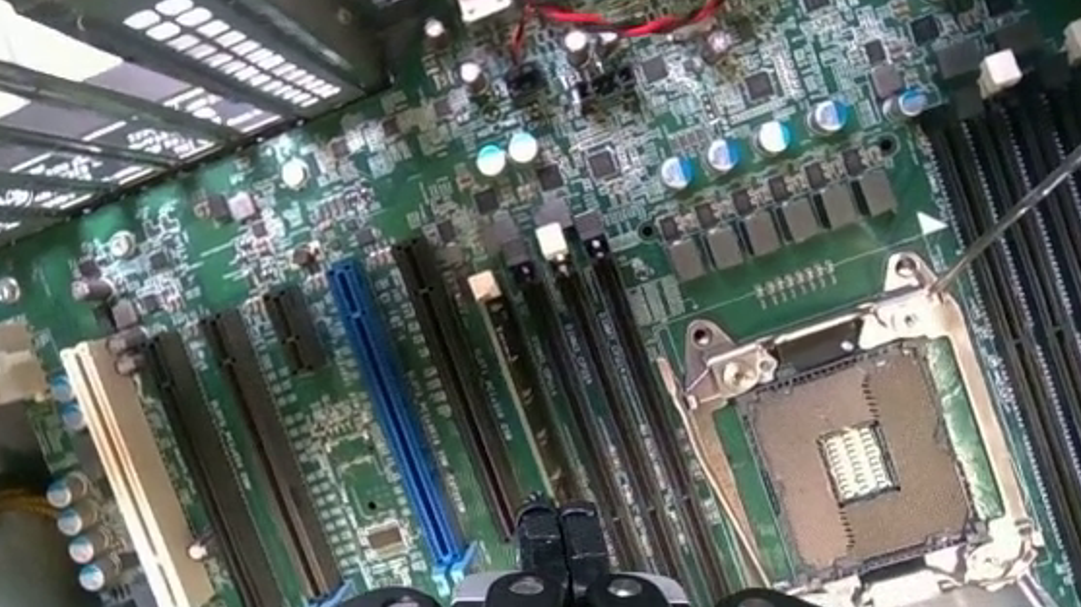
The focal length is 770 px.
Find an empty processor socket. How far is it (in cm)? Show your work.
Position in the image: (854, 466)
Edge pixels: (724, 492), (995, 404)
Size in pixels = sqrt((995 - 724)**2 + (492 - 404)**2) = 285 px
Actual size ~ 7.6 cm
Depth = focal length * actual size / size in pixels = 770 * 7.6 / 285 = 20.5 cm
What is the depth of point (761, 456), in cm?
21.0
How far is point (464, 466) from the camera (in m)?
0.223
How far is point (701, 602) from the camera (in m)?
0.216
